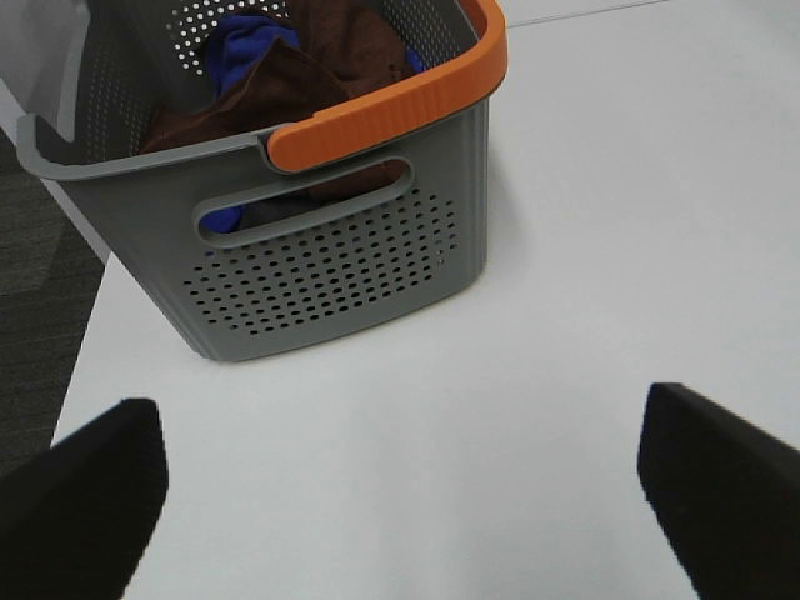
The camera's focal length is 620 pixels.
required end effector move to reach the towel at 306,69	3 inches to the left, 2 inches up, 16 inches forward
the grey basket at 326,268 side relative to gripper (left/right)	left
